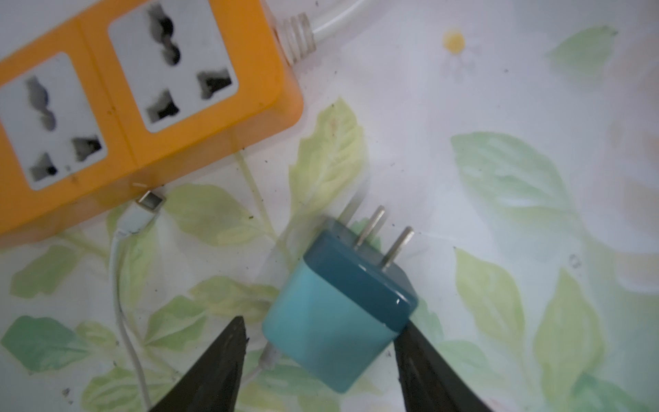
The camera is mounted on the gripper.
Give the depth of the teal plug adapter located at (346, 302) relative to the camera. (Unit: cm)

8.1 centimetres

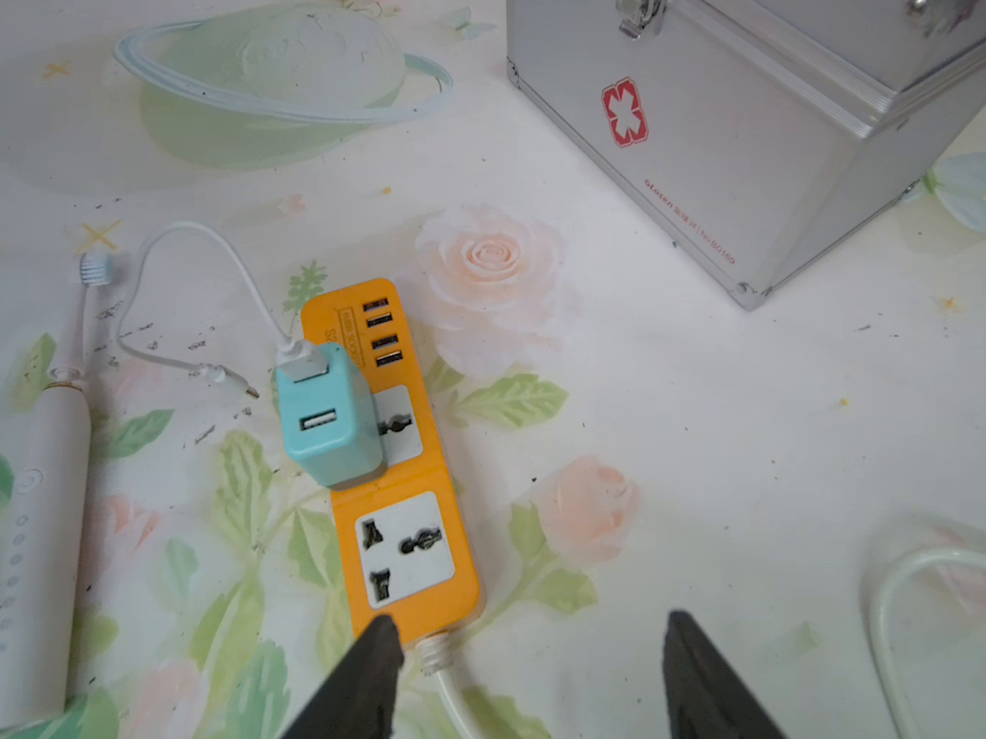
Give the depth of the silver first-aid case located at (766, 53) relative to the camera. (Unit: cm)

20.4 centimetres

